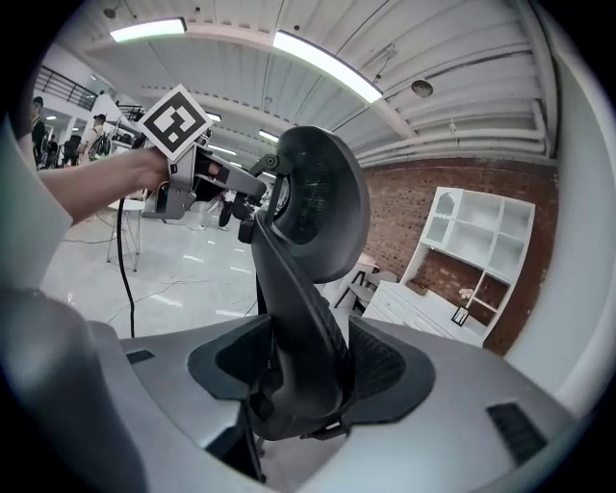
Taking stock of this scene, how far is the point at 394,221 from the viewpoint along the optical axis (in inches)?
81.12

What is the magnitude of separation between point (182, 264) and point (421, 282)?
9.724 ft

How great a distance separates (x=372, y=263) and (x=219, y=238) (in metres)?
2.957

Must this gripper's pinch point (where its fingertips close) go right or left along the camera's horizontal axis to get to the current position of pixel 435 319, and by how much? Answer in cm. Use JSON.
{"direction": "right", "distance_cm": 95.2}

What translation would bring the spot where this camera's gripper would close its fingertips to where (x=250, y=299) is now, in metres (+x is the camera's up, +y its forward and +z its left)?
(-0.561, 1.397, 0.642)

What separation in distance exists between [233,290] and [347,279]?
1466mm

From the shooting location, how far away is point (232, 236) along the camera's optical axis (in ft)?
10.501

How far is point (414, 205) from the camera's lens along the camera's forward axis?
178.3 cm

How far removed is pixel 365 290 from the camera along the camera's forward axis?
182.5 centimetres

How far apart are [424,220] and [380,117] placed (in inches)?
67.99

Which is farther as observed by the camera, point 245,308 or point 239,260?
point 239,260

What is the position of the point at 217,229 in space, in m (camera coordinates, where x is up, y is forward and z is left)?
(0.379, 3.196, 2.243)

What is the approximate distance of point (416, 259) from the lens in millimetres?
1415

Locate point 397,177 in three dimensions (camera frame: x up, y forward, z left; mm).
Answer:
(1154, 2120, -1524)

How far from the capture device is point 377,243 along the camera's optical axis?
2.256m

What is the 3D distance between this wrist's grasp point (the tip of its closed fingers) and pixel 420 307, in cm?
131.3

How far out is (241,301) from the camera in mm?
1406

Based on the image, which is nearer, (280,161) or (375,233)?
(280,161)

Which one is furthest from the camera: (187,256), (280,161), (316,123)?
(316,123)

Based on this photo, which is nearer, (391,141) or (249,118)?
(391,141)

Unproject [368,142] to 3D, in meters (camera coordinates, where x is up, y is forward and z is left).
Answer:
(2.119, 2.490, -1.219)

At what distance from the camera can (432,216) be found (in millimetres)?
1254

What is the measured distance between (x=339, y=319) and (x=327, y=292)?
513mm

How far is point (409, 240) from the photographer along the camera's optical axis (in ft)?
5.794

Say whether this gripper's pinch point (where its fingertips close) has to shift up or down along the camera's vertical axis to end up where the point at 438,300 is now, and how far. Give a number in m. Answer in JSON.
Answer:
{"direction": "down", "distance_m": 0.533}

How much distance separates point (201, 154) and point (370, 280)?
7.107 ft

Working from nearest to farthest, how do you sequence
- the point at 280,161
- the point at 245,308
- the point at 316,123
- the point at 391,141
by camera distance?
the point at 280,161
the point at 245,308
the point at 391,141
the point at 316,123
